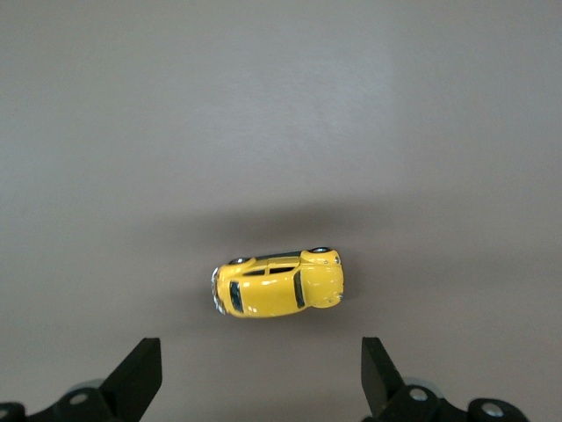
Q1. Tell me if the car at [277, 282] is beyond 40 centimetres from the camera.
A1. no

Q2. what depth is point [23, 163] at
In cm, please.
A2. That's 28.3 centimetres.

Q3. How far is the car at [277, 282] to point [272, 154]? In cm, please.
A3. Estimated: 10.3 centimetres.

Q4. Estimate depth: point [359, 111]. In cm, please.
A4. Roughly 27.0 centimetres.

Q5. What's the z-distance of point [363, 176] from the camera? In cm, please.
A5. I'd estimate 27.9 centimetres.

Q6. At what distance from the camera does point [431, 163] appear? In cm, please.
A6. Point [431, 163] sits about 27.6 centimetres away.

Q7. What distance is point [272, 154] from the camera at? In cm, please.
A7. 27.7 centimetres or so.

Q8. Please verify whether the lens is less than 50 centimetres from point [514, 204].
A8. yes

